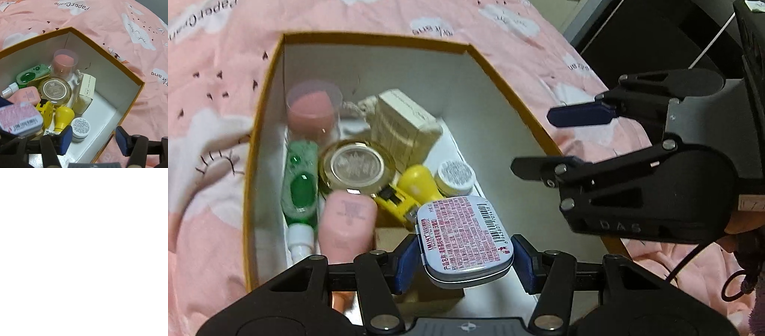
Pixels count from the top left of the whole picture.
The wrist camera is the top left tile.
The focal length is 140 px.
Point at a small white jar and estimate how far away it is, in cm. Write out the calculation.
Pixel: (80, 126)
Endpoints: (79, 117), (82, 141)
Size in the image = √((82 − 79)² + (141 − 117)²) = 24 px
True size ≈ 4.6 cm
Distance from the camera = focal length × true size / size in the image = 140 × 4.6 / 24 = 26.8 cm
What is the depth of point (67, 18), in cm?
48.6
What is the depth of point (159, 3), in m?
1.42
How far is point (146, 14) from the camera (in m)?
0.85
